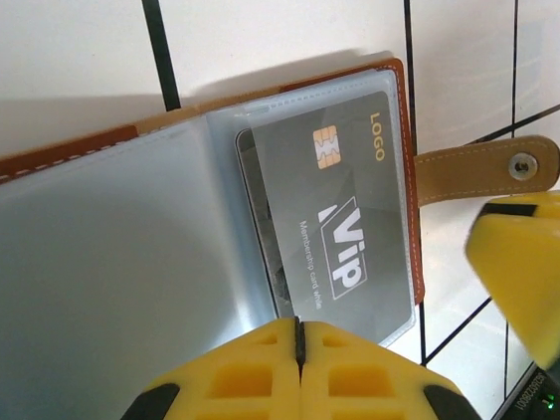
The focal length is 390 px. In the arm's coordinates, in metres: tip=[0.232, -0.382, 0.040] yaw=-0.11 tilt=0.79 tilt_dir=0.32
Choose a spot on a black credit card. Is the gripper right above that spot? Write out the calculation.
Black credit card: pixel (327, 184)
Spot straight below the gripper: (253, 313)
Error right in the image ≈ 0.024 m
Error up in the image ≈ 0.035 m
Image right, in the arm's axes = (cos(yaw), sin(yaw)) = (cos(-0.11), sin(-0.11)) = (0.994, -0.110)
Image up, in the arm's axes = (-sin(yaw), cos(yaw)) = (0.110, 0.994)
Move = error right × image right + error up × image up = 0.024 × (0.994, -0.110) + 0.035 × (0.110, 0.994) = (0.028, 0.032) m
Target = tip + move = (0.232, -0.382) + (0.028, 0.032) = (0.260, -0.350) m
Distance to move = √(0.028² + 0.032²) = 0.043 m
Lined up (within 0.02 m)? 0.043 ≥ 0.02, so no
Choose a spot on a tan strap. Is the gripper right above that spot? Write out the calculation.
Tan strap: pixel (468, 170)
Spot straight below the gripper: (253, 313)
Error right in the image ≈ 0.088 m
Error up in the image ≈ 0.036 m
Image right, in the arm's axes = (cos(yaw), sin(yaw)) = (cos(-0.11), sin(-0.11)) = (0.994, -0.110)
Image up, in the arm's axes = (-sin(yaw), cos(yaw)) = (0.110, 0.994)
Move = error right × image right + error up × image up = 0.088 × (0.994, -0.110) + 0.036 × (0.110, 0.994) = (0.091, 0.026) m
Target = tip + move = (0.232, -0.382) + (0.091, 0.026) = (0.323, -0.356) m
Distance to move = √(0.091² + 0.026²) = 0.095 m
Lined up (within 0.02 m)? 0.095 ≥ 0.02, so no
